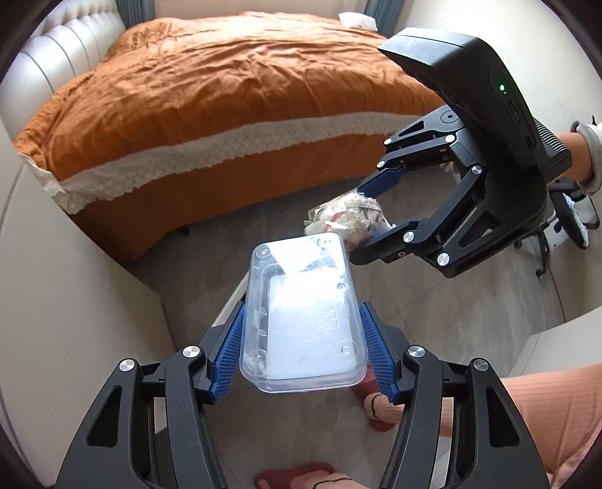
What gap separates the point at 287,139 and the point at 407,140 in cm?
39.6

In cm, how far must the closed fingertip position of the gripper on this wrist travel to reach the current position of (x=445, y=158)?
15.0

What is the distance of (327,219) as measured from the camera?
6.02 inches

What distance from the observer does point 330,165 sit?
0.68m

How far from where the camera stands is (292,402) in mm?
566

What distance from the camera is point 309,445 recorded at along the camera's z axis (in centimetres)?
50.5

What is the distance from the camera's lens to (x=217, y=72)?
37.2 centimetres

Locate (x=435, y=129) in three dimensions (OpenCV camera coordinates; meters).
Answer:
(0.102, -0.093, 0.136)

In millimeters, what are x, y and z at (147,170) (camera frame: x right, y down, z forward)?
(-311, -164, 372)

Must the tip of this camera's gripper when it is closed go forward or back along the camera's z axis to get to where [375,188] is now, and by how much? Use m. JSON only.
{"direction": "forward", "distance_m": 0.046}

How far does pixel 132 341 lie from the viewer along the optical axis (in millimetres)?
306

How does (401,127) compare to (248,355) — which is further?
(401,127)

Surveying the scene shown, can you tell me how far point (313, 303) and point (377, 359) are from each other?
4.1 cm

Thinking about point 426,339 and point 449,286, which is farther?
point 449,286

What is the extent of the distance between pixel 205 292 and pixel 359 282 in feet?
1.66

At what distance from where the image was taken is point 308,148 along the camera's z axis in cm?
56.1

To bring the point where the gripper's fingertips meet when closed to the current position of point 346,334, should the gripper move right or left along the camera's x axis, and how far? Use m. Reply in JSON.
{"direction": "right", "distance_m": 0.020}

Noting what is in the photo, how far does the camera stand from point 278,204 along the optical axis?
0.85m

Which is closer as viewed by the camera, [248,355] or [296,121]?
[248,355]

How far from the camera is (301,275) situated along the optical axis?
0.397 feet

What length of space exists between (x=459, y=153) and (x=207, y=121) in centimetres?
42.0

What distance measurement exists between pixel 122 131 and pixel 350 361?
481 mm

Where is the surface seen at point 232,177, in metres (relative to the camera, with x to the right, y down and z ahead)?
(-0.170, -0.184, 0.539)

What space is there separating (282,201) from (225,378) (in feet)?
2.71

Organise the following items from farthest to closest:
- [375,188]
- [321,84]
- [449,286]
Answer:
1. [449,286]
2. [321,84]
3. [375,188]

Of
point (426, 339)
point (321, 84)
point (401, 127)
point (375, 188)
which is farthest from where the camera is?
point (426, 339)

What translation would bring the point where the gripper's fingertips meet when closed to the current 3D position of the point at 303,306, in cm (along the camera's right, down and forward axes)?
(0.1, -0.9, -2.2)
